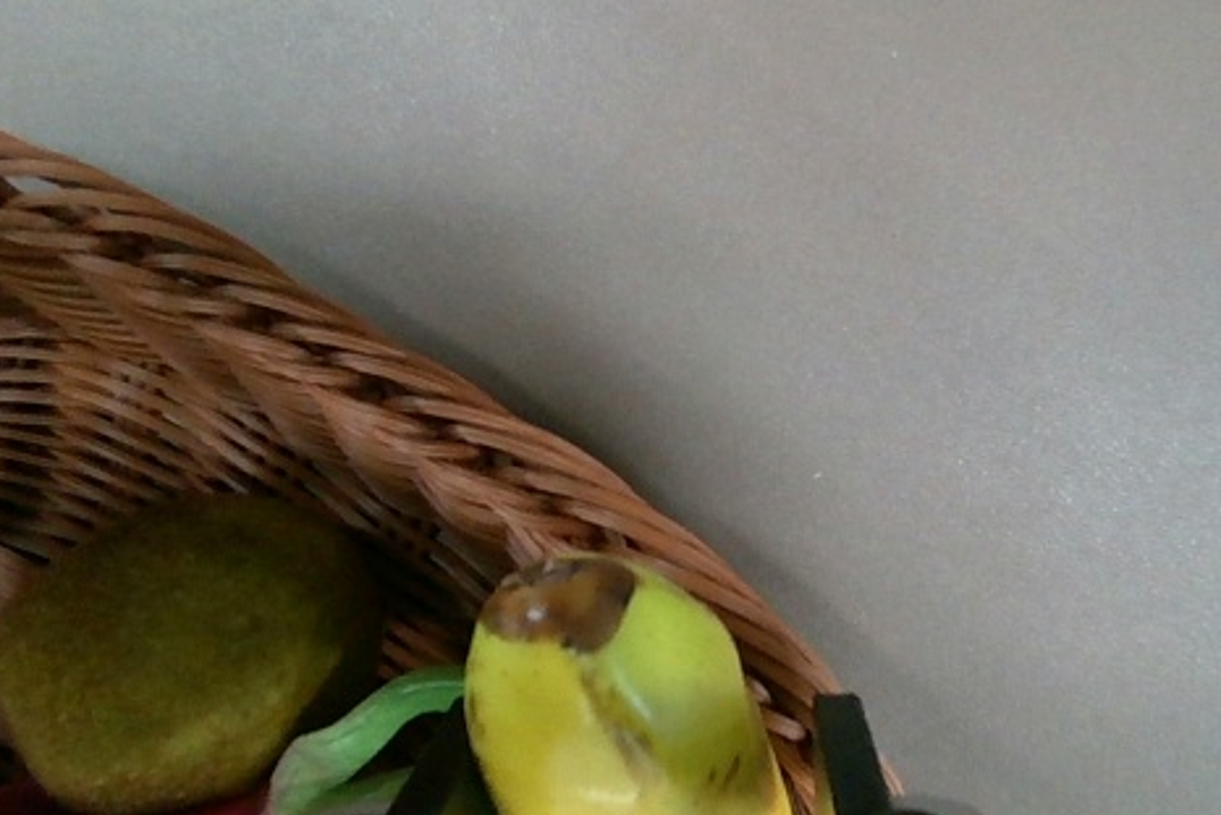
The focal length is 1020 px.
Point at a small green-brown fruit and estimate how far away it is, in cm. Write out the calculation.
Position in the image: (208, 632)
Endpoints: (113, 528), (266, 773)
Apparent size = √((266 − 113)² + (773 − 528)²) = 289 px
True size ≈ 5.6 cm
Depth = focal length × true size / apparent size = 1020 × 5.6 / 289 = 19.8 cm
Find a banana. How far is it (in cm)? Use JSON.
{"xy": [617, 727], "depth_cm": 12.4}
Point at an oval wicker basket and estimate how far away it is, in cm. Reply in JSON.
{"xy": [121, 410], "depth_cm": 23.4}
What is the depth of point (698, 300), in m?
0.23
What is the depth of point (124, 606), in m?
0.18
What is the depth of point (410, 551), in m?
0.23
